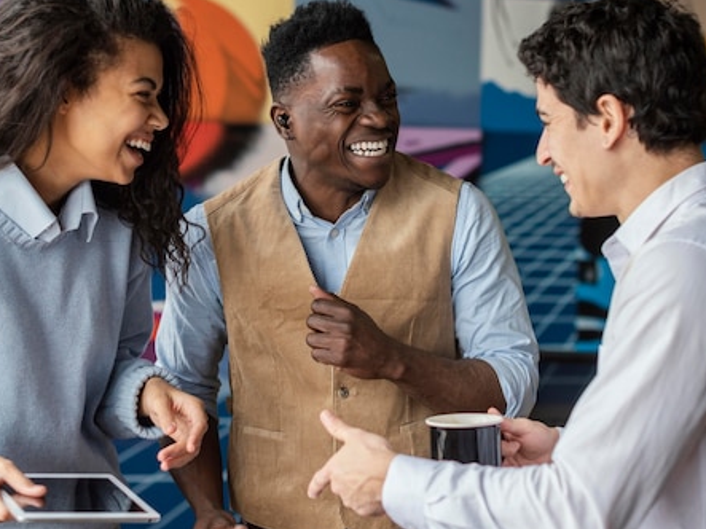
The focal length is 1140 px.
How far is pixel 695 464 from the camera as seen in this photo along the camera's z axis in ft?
4.63

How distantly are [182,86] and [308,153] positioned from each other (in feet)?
1.17

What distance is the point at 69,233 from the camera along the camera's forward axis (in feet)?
5.78

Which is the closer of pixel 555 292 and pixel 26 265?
pixel 26 265

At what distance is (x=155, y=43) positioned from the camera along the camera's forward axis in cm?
181

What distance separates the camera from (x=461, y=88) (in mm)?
4740

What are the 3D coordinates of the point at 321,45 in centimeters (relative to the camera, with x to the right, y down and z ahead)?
(-6, -43, 222)

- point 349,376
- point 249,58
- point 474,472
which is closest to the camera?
point 474,472

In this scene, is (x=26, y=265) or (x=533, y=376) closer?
(x=26, y=265)

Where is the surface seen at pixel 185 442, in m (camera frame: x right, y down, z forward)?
(-0.26, 0.28, 1.78)

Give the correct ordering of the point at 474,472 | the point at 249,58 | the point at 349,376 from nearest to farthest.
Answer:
1. the point at 474,472
2. the point at 349,376
3. the point at 249,58

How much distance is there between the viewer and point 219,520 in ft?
6.66

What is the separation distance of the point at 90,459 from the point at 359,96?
0.87 meters

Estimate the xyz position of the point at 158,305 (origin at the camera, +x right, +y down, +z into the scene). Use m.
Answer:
(-0.78, 0.16, 4.58)

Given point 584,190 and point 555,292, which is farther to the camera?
point 555,292

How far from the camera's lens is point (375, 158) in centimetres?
218

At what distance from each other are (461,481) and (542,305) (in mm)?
3561

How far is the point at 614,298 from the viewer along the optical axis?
1.43 meters

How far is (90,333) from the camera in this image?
1739 mm

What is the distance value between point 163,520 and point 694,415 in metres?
3.59

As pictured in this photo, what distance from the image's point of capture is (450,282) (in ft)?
7.26

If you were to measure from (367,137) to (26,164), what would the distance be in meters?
0.69

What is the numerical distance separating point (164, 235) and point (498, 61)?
309cm
